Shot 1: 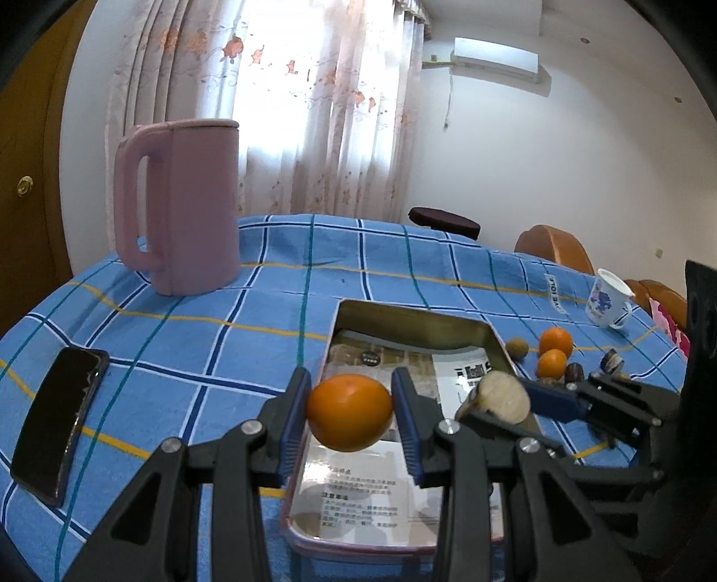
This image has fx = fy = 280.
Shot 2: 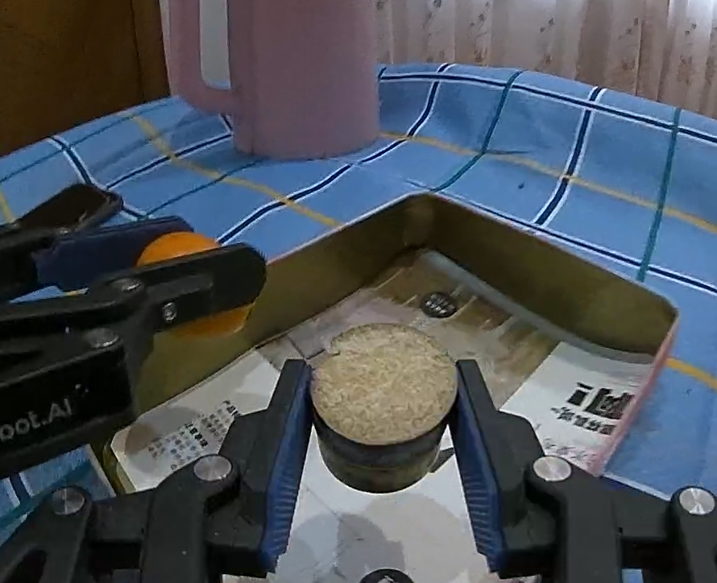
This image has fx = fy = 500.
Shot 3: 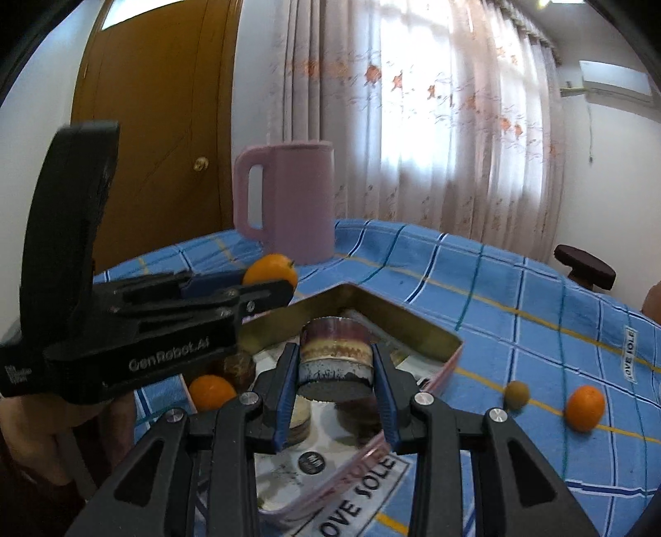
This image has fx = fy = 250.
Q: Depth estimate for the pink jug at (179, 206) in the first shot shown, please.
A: 9.8 inches
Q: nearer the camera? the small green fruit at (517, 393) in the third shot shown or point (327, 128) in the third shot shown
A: the small green fruit at (517, 393) in the third shot shown
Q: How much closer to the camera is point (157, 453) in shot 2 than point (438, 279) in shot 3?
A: 7.7 inches
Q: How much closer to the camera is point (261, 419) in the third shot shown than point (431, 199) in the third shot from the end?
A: 92.2 inches
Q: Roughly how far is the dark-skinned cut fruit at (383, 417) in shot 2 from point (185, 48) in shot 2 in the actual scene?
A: 13.7 inches
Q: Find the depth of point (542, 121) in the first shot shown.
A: 61.8 inches
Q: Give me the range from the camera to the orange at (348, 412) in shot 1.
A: 3.9 inches
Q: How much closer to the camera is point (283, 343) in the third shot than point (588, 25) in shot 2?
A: 34.4 inches
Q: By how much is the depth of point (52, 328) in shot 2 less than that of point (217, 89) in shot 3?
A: 26.2 inches
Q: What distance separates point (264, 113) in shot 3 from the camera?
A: 30.8 inches
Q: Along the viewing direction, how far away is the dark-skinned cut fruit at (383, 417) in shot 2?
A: 4.1 inches
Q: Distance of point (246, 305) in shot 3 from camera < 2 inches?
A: no
